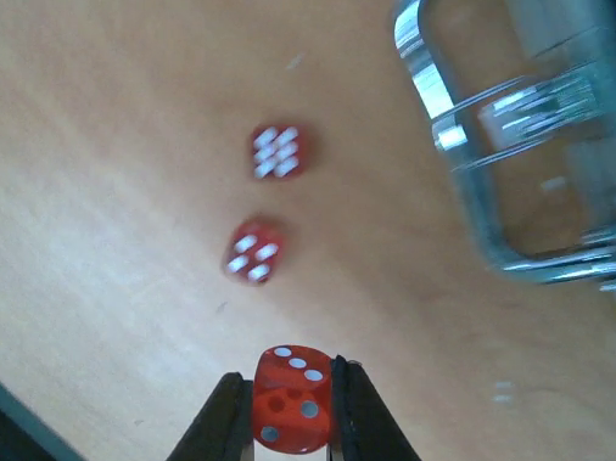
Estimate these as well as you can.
[request] From the camera's point of view, is point (76, 84) or point (323, 409) farther away?
[reply] point (76, 84)
[request] In this picture, how far from the camera is point (65, 204) in cm? Number only.
[reply] 15.9
[request] From the viewpoint of this shot, is point (322, 94) under 7 centimeters away? Answer yes or no.
[reply] No.
[request] depth of point (26, 372)
[cm] Number only.
[reply] 16.6
